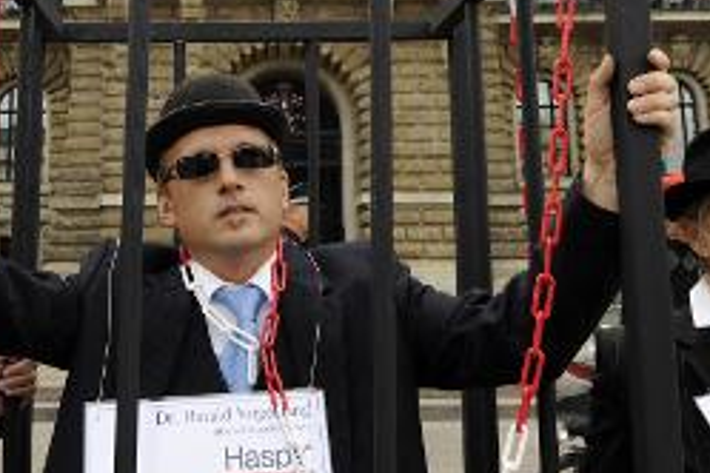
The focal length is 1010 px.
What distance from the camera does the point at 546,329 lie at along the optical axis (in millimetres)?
2230

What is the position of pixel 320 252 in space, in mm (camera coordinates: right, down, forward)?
(-92, 37, 2622)

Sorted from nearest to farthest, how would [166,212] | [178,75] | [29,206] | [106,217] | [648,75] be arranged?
[648,75] → [166,212] → [29,206] → [178,75] → [106,217]

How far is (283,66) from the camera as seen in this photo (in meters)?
21.8

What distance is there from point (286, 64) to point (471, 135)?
1920 cm

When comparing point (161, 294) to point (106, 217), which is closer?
point (161, 294)

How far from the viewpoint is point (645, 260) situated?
1990 mm

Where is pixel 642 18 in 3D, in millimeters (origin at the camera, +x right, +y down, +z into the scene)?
(555, -428, 2015)

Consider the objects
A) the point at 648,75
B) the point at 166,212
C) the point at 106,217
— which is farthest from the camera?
the point at 106,217

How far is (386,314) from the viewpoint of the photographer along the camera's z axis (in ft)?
6.49

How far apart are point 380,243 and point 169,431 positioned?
0.58 meters

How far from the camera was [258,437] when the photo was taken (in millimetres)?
2142

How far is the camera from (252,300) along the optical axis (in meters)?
2.34

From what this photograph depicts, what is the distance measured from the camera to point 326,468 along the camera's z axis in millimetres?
2178

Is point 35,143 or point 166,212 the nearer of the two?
point 166,212

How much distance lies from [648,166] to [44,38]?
191 centimetres

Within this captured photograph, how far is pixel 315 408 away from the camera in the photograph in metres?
2.20

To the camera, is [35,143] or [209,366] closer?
[209,366]

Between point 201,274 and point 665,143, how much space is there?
103cm

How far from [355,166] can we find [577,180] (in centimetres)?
2046

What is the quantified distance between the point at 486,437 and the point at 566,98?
107 centimetres

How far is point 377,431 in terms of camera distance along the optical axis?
1980 millimetres

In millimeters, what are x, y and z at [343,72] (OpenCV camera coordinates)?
(-272, -3713, 22731)
